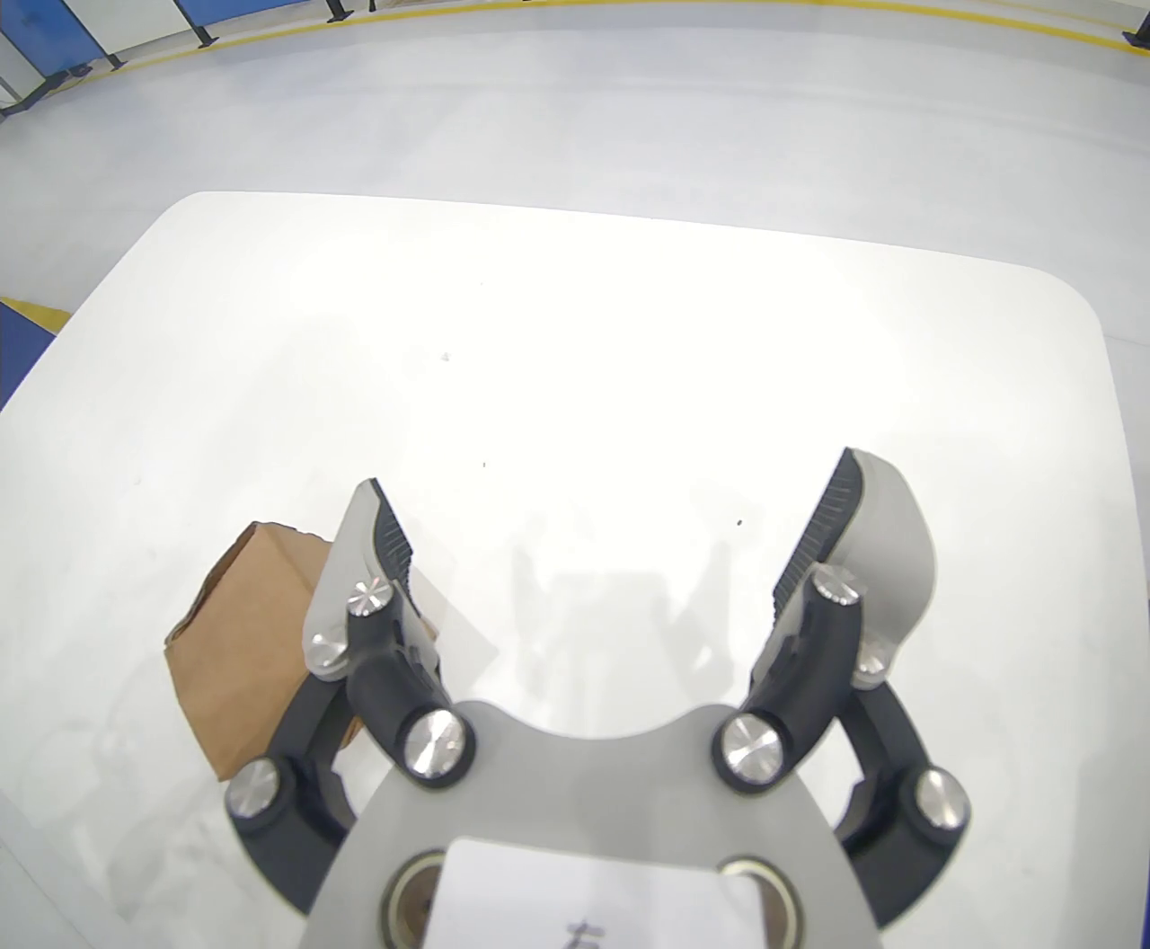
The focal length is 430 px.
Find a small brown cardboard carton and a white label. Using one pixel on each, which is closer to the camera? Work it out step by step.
Small brown cardboard carton: at (237, 667), depth: about 18.3 cm
White label: at (497, 894), depth: about 4.4 cm
Compare the depths: 4.4 < 18.3
Closer: white label
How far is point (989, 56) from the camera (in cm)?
150.0
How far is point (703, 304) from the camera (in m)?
0.34
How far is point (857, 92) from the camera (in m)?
1.48
